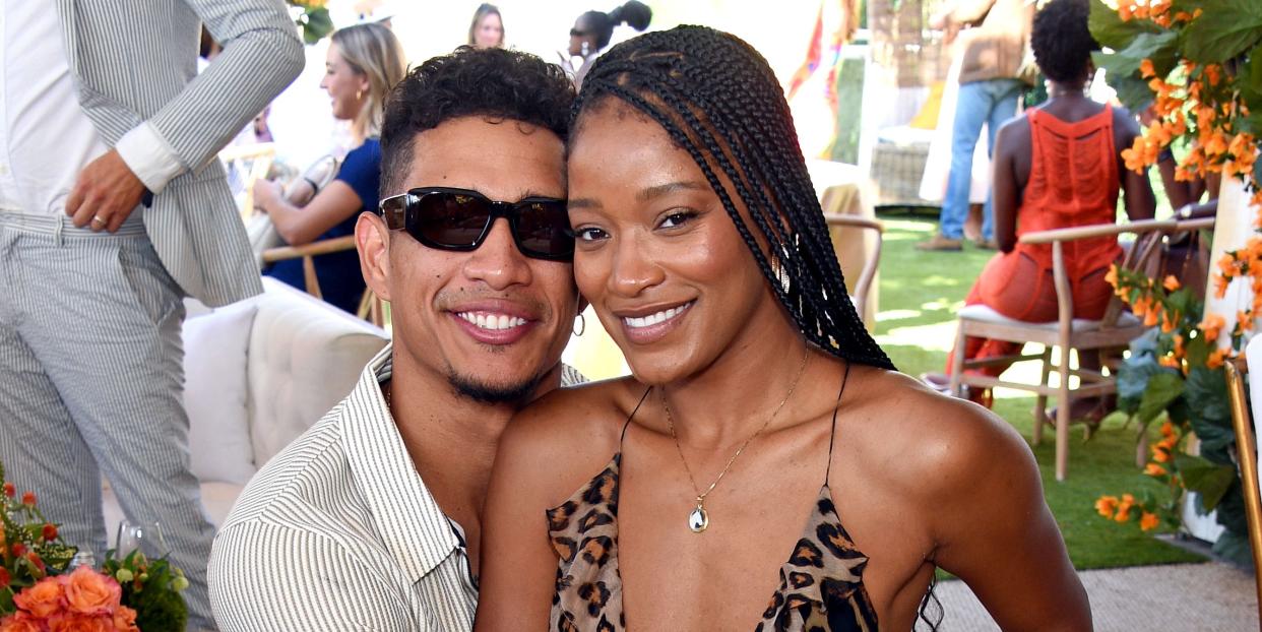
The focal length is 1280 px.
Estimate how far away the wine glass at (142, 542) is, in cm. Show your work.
Opposite edges: (114, 547), (169, 547)
Physical span ≈ 12.3 cm
Span in pixels = 169 − 114 = 55 px
Depth = focal length × physical span / span in pixels = 1280 × 12.3 / 55 = 286.3 cm
